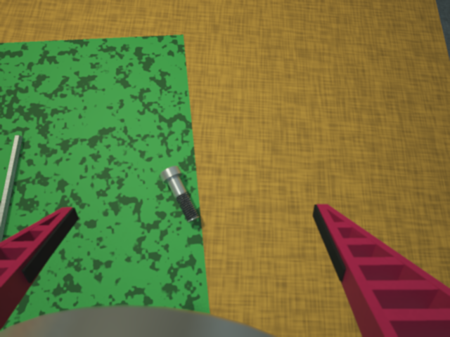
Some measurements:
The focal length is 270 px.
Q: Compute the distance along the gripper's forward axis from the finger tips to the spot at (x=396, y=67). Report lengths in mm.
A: Looks like 192 millimeters.
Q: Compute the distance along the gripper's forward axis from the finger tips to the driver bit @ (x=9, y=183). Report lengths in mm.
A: Looks like 83 millimeters.
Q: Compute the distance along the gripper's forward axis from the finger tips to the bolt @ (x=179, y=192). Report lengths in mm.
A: Looks like 80 millimeters.
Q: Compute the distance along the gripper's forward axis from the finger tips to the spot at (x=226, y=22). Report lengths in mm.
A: Looks like 213 millimeters.
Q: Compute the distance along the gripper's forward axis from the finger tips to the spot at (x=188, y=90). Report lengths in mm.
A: Looks like 155 millimeters.
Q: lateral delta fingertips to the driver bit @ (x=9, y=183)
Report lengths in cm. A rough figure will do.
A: About 15 centimeters to the left.
